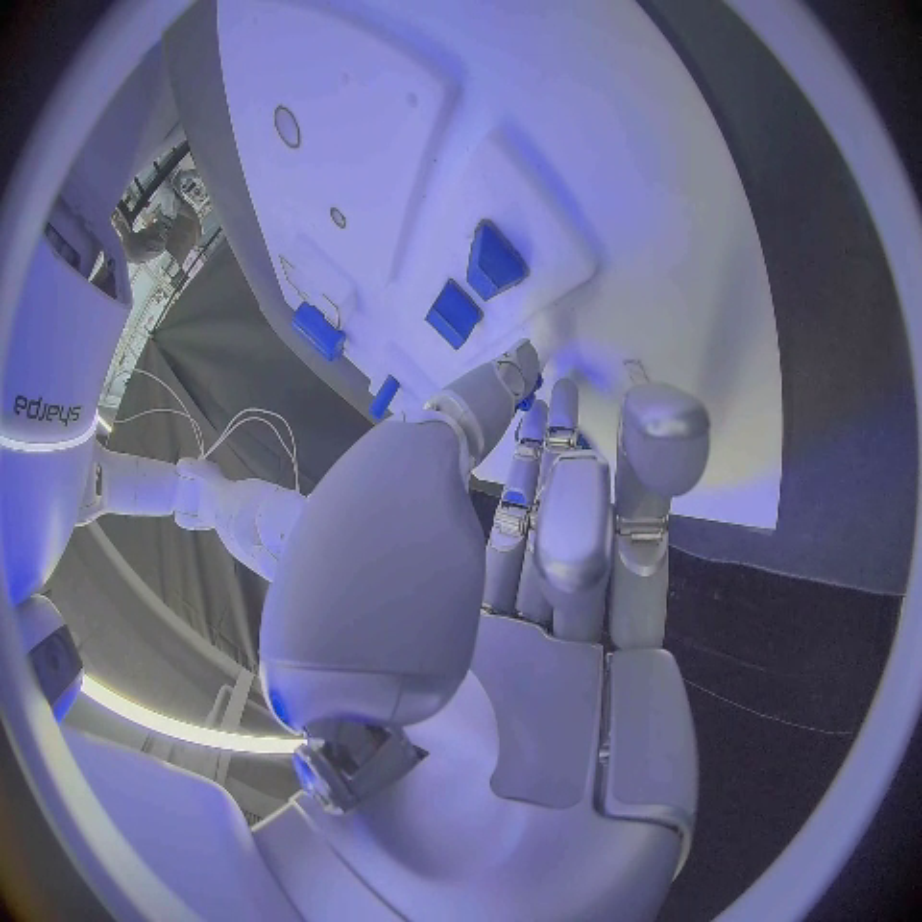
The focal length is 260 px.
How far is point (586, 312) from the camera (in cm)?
9.7
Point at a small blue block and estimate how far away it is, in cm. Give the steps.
Position in the image: (494, 264)
Edges: (472, 243), (509, 287)
Span in pixels = √((509 - 472)² + (287 - 243)²) = 57 px
Physical span ≈ 1.9 cm
Distance from the camera = focal length × physical span / span in pixels = 260 × 1.9 / 57 = 8.7 cm
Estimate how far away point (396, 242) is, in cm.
11.4
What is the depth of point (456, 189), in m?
0.079
